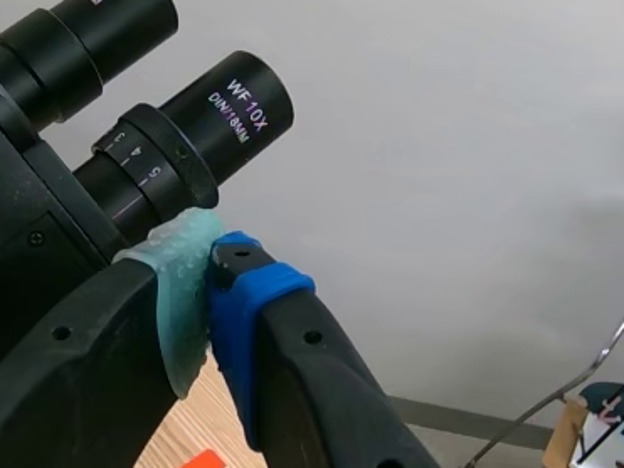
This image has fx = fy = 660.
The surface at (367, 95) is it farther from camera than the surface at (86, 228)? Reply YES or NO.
YES
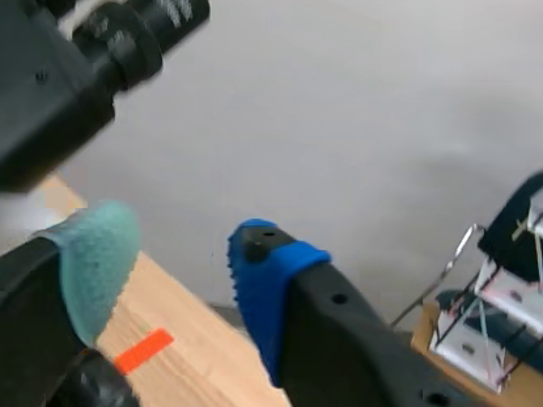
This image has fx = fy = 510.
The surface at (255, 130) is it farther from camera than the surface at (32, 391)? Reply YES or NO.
YES
